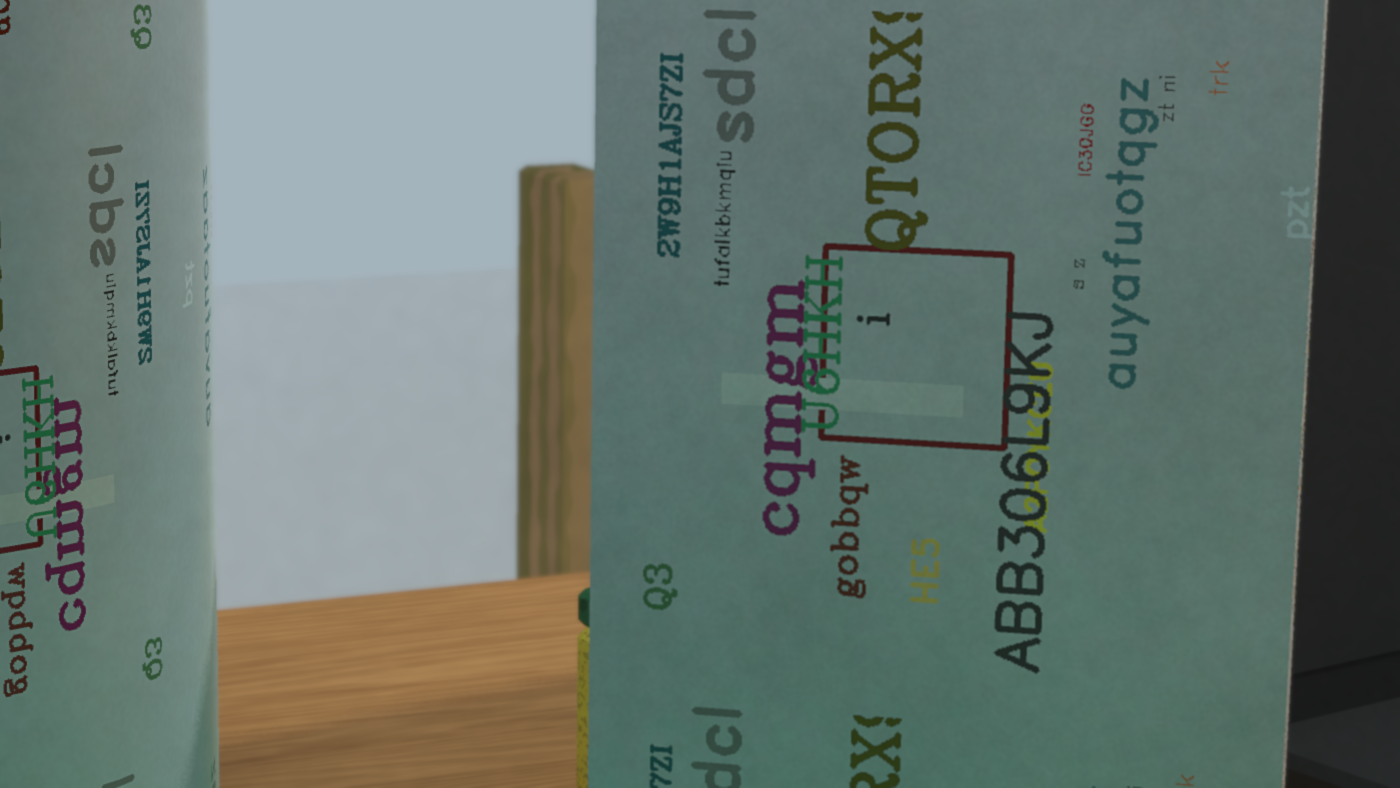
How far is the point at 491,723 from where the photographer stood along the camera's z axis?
0.605 meters

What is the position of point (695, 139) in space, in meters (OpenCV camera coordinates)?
(-0.001, -0.035, 0.445)

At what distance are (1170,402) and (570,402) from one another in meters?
1.757

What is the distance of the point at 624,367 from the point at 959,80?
0.201ft

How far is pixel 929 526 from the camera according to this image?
1.473ft

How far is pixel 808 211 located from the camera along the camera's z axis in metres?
0.444

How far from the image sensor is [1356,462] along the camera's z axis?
581 millimetres

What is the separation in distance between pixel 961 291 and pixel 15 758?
0.147 m

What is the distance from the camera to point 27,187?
0.350 metres

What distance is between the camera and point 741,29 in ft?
1.446

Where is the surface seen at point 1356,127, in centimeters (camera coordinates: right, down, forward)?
(11.6, -4.7, 58.1)

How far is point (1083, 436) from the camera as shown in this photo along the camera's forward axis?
0.442 meters

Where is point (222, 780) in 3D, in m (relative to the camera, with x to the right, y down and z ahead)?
(-0.083, 0.067, 0.570)

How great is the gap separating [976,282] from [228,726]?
0.215m

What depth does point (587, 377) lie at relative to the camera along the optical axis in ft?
7.190

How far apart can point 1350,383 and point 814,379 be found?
166mm

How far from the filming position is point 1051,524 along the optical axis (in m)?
0.445
